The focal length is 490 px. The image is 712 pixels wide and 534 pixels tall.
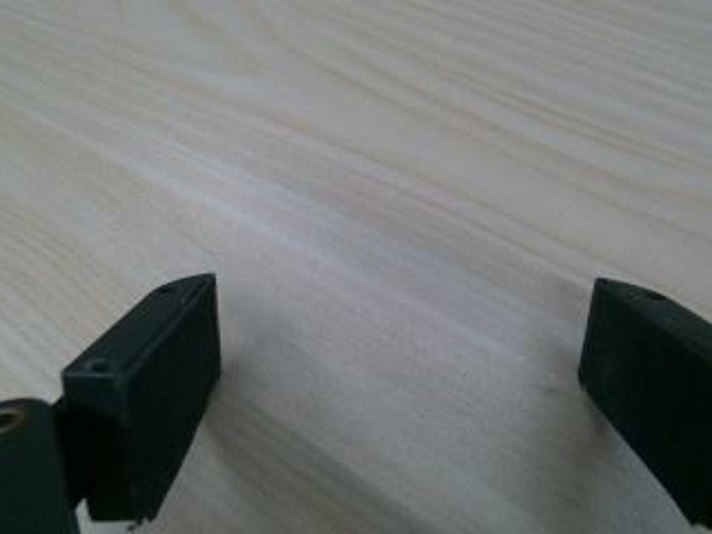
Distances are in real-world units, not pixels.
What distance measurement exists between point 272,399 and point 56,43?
0.463 ft

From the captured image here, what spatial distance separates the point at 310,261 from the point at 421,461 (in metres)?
0.05

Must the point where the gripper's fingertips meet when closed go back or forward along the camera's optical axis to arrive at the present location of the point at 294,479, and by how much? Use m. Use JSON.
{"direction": "back", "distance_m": 0.019}

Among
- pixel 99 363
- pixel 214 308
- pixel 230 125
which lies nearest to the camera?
pixel 99 363

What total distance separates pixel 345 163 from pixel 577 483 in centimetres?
9.2

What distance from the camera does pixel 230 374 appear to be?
10.3 cm

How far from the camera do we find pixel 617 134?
0.450 feet

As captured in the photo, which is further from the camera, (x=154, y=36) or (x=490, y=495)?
(x=154, y=36)

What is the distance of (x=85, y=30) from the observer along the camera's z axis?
0.16m

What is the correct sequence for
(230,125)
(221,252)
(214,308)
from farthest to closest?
(230,125) → (221,252) → (214,308)

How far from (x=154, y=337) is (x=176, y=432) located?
16mm

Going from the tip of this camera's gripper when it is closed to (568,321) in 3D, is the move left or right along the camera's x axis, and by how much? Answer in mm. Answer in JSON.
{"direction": "right", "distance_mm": 40}

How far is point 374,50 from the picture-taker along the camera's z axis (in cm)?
15.5

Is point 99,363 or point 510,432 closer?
point 99,363

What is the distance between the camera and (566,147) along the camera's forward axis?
0.442ft

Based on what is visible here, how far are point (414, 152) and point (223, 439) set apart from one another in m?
0.09

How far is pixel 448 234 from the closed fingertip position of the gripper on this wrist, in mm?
22

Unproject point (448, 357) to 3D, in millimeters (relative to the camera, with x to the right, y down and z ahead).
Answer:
(20, 20, 105)

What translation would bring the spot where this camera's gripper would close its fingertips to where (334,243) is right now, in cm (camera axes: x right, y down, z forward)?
(-1.3, -1.2, 0.7)

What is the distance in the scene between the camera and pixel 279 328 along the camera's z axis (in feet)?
0.36

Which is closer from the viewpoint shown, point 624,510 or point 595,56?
point 624,510

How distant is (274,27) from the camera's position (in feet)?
0.53

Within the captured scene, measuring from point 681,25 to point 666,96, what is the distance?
0.04m

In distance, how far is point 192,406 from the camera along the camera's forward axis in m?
0.08

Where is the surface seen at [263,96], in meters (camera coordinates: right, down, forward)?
(-0.028, -0.051, 0.144)

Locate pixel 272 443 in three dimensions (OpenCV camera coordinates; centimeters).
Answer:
(-1.7, 3.5, 9.6)

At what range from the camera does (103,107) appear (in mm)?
142
